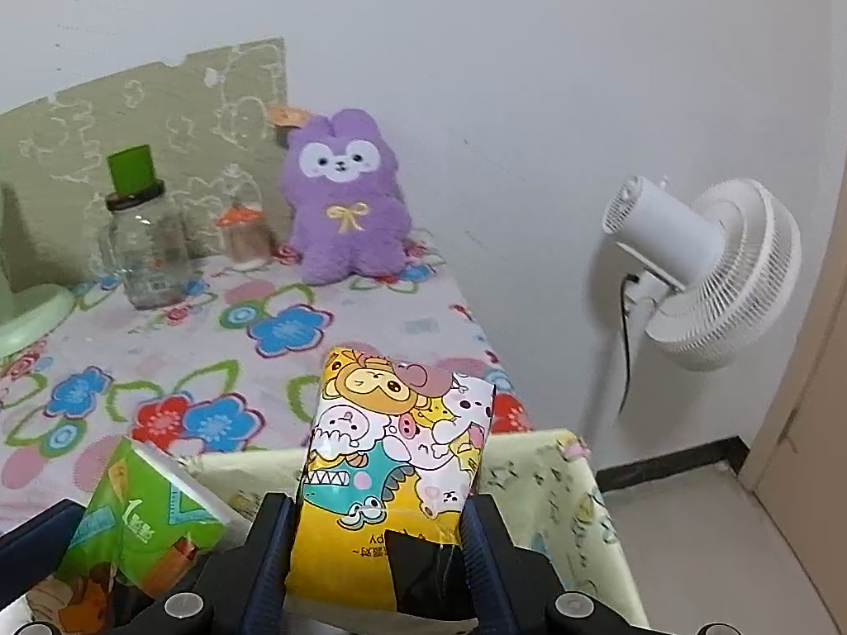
From the green pack at 143,525 to the white standing fan at 705,269 it is 66.9 cm.
The width across the yellow cartoon tissue pack at 395,467 works out to 3.8 cm.
The depth of the purple plush bunny is 52.7 cm.
